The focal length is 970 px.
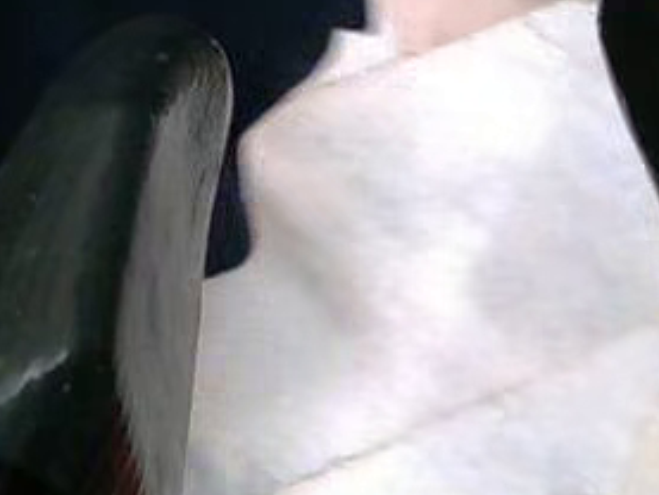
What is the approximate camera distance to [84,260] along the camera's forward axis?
0.062 metres

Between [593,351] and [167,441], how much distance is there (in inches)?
32.10

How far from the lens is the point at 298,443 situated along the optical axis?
0.810 m

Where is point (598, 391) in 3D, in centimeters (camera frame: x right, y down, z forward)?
(22.8, 12.0, 83.5)

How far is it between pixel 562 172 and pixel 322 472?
345mm

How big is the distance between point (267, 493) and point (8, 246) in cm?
76.0

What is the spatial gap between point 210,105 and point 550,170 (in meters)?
0.836

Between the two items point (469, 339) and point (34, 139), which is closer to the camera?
point (34, 139)

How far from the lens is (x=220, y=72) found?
0.095m

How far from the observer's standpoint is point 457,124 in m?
0.903

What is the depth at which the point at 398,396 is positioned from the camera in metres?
0.826

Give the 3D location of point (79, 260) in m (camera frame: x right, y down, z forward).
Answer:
(-0.016, 0.001, 0.062)

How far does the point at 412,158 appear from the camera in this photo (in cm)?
89.1

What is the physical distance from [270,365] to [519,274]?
23.3cm

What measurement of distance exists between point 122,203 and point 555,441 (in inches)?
31.44

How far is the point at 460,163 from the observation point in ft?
2.924

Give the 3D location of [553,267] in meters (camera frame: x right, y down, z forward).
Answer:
(0.200, 0.017, 0.866)

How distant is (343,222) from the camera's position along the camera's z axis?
0.869 metres

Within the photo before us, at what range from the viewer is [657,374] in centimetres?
84.3
